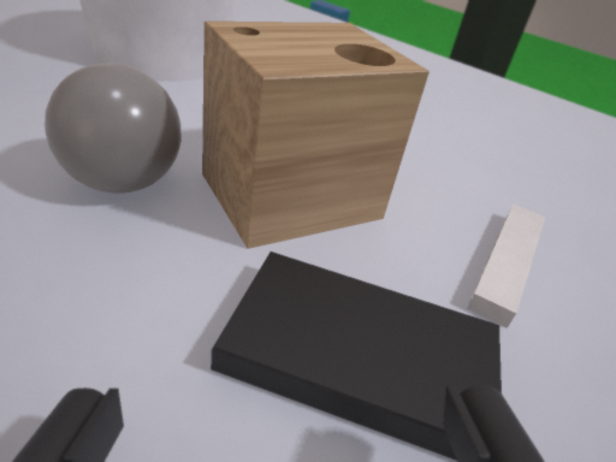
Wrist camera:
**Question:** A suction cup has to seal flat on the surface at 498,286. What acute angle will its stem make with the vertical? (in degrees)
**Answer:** 0

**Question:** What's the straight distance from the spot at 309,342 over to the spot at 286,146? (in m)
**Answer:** 0.074

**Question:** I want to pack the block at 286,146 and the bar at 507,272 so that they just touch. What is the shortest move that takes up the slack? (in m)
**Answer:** 0.053

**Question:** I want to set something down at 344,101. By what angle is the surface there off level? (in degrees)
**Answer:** 90

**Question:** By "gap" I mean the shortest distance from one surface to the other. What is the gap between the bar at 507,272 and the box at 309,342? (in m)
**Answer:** 0.014

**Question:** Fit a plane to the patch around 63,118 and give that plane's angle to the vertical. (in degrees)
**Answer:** 28

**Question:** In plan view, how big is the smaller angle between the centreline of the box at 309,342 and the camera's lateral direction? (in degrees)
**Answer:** 17

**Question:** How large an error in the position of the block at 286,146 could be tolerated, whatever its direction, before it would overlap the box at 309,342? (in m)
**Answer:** 0.016

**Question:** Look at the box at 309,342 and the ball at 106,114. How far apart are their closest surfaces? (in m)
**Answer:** 0.064

